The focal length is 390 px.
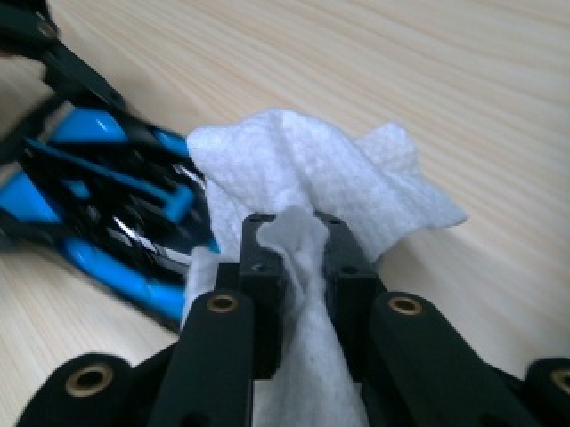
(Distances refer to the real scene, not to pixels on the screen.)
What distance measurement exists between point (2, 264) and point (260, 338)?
0.451 feet

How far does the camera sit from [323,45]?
0.668ft

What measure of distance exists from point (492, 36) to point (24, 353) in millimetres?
244

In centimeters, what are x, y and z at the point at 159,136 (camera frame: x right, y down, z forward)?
(-4.7, -2.9, 14.3)

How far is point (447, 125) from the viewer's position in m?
0.17

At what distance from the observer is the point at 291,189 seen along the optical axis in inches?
3.63

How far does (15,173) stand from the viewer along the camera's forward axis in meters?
0.14

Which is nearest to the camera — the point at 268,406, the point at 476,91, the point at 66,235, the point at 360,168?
the point at 268,406

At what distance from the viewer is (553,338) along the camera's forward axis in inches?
4.80

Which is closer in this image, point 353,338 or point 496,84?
point 353,338

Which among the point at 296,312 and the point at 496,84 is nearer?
the point at 296,312

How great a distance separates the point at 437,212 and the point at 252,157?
0.05 metres

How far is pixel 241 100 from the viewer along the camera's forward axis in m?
0.19

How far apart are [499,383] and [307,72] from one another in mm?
170

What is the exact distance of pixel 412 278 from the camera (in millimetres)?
135

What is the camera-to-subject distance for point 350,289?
73 mm

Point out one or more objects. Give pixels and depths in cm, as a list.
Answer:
- wipe (312, 169): 9.7 cm
- car (107, 221): 12.3 cm

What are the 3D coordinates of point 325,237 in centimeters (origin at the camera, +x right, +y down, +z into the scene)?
(0.9, 0.5, 8.8)
